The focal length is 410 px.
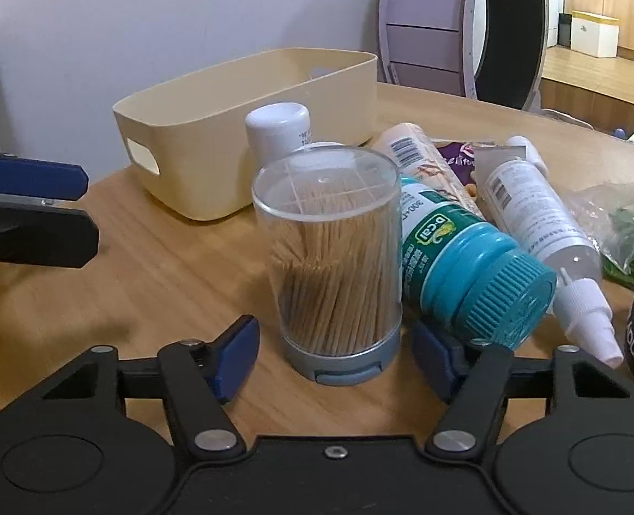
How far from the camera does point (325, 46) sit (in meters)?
1.057

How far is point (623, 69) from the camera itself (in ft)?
6.216

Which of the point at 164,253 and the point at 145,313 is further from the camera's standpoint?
the point at 164,253

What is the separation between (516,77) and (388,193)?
1.637 metres

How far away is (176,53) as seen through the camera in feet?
2.568

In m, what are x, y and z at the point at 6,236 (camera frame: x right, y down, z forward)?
(-0.093, -0.004, 0.095)

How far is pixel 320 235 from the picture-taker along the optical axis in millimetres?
115

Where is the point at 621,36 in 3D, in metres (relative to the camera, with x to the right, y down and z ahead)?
(2.353, -1.678, 2.131)

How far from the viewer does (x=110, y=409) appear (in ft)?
0.214

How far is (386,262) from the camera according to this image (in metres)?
0.128

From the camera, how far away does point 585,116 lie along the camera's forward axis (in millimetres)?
1585

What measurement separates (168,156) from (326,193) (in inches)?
5.69

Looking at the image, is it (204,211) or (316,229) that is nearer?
(316,229)

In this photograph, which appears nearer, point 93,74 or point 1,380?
point 1,380

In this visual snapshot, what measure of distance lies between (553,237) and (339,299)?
9.8 centimetres

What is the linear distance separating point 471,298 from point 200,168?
0.547ft

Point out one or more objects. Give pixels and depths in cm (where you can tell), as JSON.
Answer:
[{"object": "clear toothpick jar", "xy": [333, 268]}, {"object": "wooden table", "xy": [151, 279], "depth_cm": 22.0}]

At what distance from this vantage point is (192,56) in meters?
0.812
